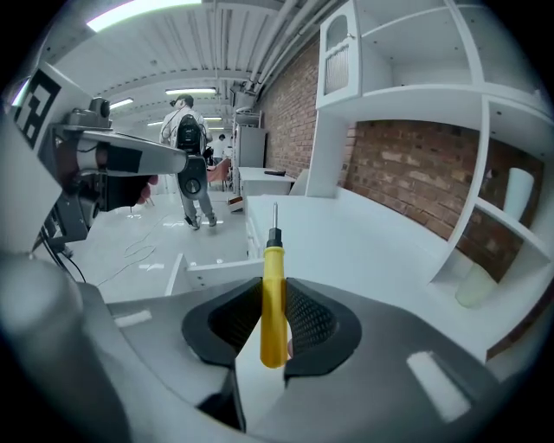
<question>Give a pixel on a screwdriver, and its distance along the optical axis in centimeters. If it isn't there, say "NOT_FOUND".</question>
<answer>(x=274, y=260), 12.3cm</answer>
